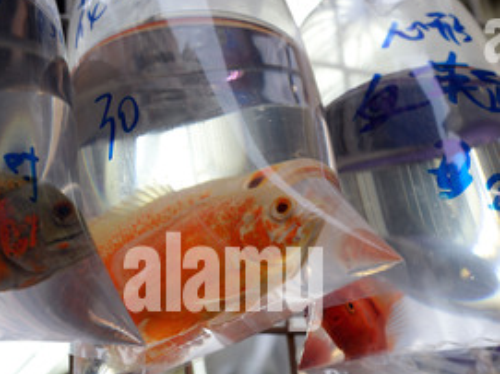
the orange and white fish near <226, 233> measured width: 7 cm
real distance the hanging plastic bag near <202, 150> to the orange and white fish near <226, 233>: 5 cm
